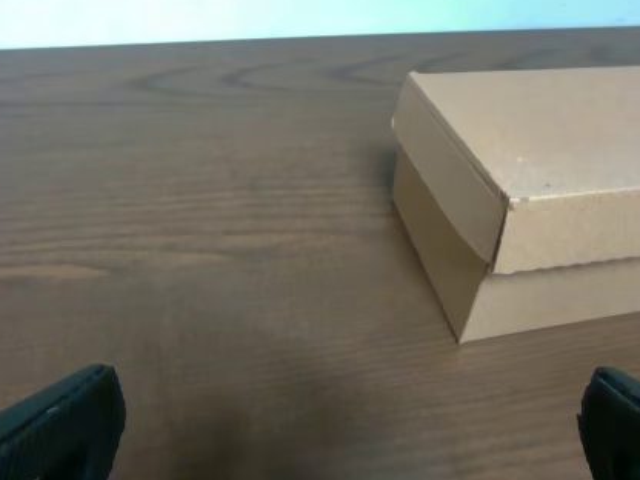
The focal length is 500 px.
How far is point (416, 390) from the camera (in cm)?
25.9
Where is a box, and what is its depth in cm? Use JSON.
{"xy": [602, 191], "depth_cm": 21.9}
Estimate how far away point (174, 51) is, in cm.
54.7
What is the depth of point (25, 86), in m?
0.467
